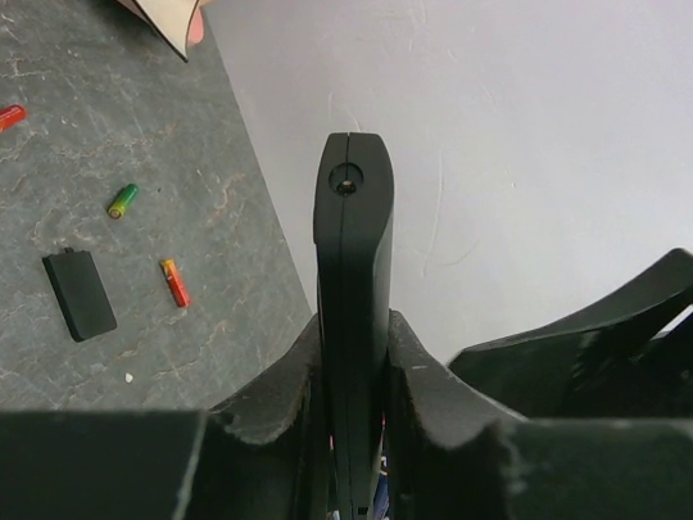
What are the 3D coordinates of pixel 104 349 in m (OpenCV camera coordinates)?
(-0.159, 0.059, 0.336)

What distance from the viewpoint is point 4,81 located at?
33.2cm

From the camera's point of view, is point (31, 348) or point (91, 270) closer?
point (31, 348)

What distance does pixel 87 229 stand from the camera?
1.185ft

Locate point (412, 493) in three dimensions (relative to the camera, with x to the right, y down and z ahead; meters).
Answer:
(0.009, 0.033, 0.070)

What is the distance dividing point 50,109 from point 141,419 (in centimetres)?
40.3

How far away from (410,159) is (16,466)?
798 millimetres

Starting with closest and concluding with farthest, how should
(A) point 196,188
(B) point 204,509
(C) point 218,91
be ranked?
(B) point 204,509 → (A) point 196,188 → (C) point 218,91

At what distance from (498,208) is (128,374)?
608mm

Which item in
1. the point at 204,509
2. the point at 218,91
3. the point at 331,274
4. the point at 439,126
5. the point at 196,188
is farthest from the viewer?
the point at 439,126

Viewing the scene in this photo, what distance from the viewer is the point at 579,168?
0.76 metres

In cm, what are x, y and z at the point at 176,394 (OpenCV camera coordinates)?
(-13.1, 10.4, 39.3)

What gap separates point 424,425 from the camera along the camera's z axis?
7.3 centimetres

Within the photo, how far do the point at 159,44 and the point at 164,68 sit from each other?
0.120 feet

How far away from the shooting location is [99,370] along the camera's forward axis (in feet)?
1.07

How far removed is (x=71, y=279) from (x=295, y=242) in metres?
0.51

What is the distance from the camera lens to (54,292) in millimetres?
312

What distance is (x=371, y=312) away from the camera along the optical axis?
0.292 ft

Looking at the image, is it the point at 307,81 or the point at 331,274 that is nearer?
the point at 331,274

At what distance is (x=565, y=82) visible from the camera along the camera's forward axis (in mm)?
756

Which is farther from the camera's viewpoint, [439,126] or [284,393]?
[439,126]

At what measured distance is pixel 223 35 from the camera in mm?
826

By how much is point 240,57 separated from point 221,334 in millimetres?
522
